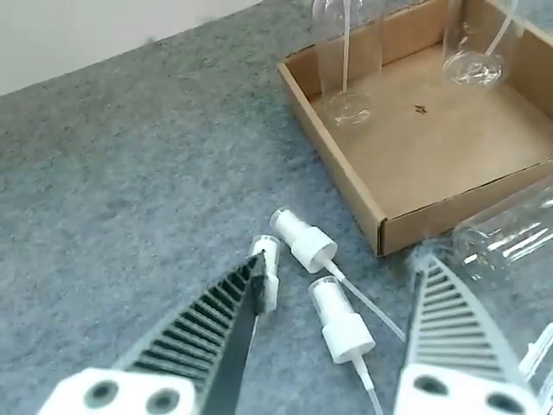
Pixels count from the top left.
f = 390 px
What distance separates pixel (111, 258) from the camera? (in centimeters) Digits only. 27.6
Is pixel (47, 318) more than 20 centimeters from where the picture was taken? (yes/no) Yes.
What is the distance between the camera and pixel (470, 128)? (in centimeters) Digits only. 27.7
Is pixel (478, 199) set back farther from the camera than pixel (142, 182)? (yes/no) No.
